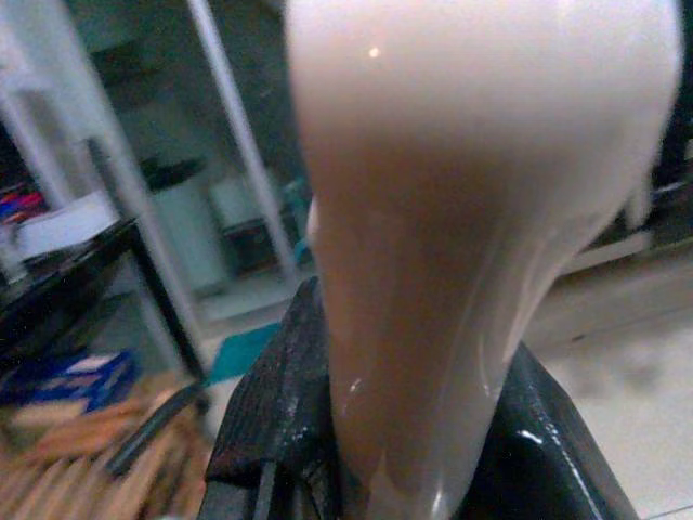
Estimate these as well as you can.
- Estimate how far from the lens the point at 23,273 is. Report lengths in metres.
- The depth is 0.966 m.
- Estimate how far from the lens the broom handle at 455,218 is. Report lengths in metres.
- The depth is 0.052 m.
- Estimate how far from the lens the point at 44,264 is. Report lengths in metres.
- The depth is 1.001 m.
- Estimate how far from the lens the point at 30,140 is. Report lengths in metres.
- The depth is 0.952 m.
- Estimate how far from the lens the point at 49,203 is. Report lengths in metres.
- The depth is 1.031 m.
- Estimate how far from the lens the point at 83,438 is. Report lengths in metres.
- The depth is 0.746 m.
